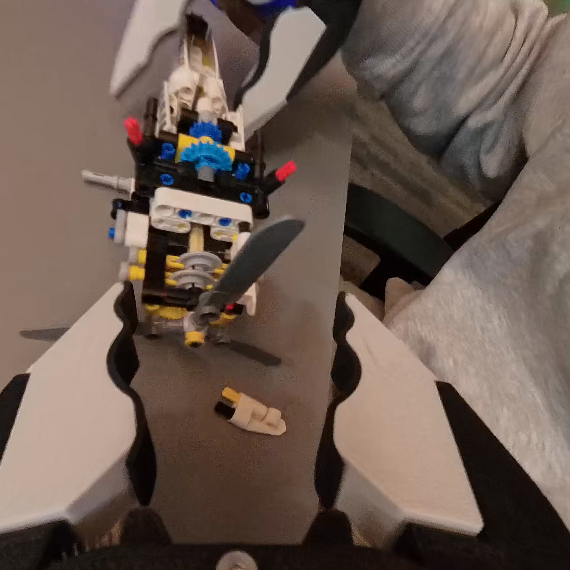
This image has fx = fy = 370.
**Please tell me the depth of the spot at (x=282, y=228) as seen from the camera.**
The spot at (x=282, y=228) appears at a camera distance of 10.3 centimetres.

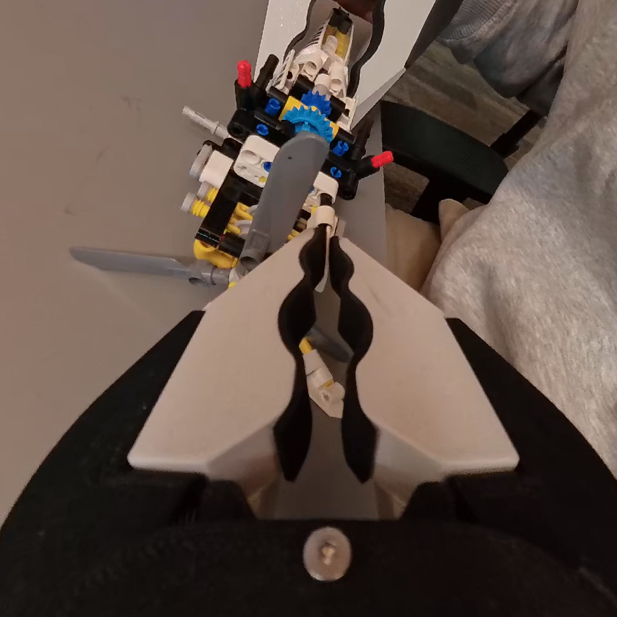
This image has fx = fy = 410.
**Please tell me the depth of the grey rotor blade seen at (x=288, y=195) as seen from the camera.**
The grey rotor blade seen at (x=288, y=195) appears at a camera distance of 12.1 centimetres.

